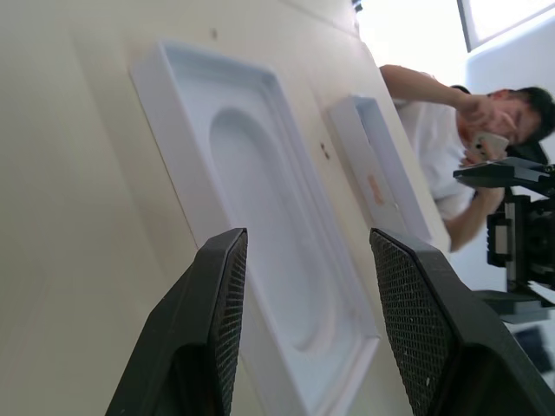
In the depth comparison of the point at (425, 288) and the point at (308, 126), the closer one is the point at (425, 288).
The front-to-back separation from the point at (307, 264) back to the point at (338, 165) is 0.11 metres.
The point at (301, 15) has a depth from the camera of 0.41 metres.
